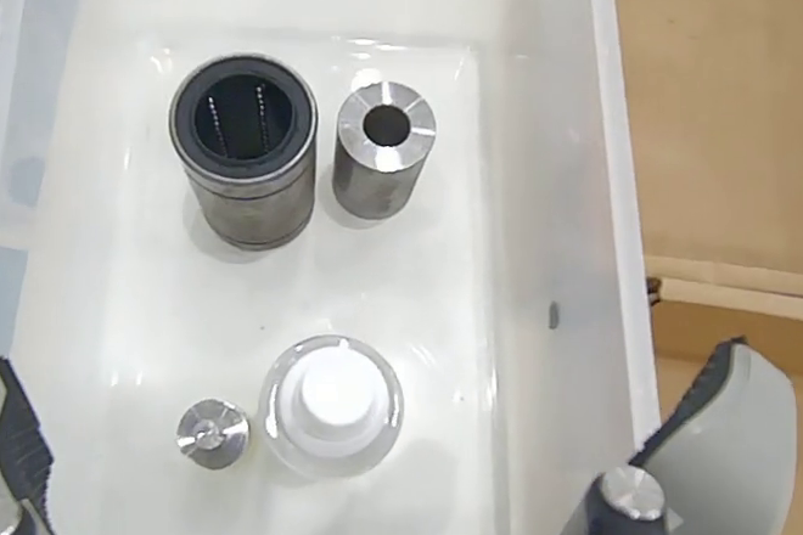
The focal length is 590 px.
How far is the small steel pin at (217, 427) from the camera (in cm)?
22.0
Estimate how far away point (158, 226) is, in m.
0.265
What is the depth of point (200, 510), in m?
0.243
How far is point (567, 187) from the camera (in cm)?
20.5
